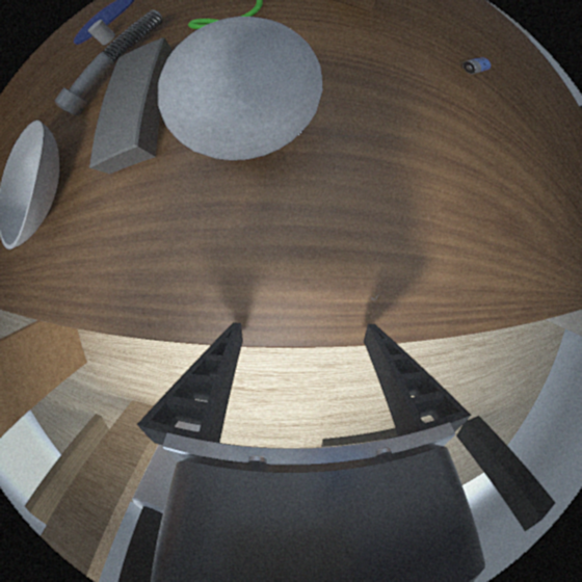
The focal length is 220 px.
Kindly provide the distance between the block at <137, 116> and the point at <344, 88>. Round it.
Around 0.12 metres.

So how far away from us is the point at <500, 369> in this picture? Round it.
Around 1.31 metres.

What depth does the camera see the ball at <239, 88> at? Round it.
Around 0.04 metres.

how far away is the point at <316, 419> from the camera in this shot
Round it.
Around 1.25 metres.

Would you say the point at <344, 88> sits under 0.05 metres away from the camera? True or false?
False.

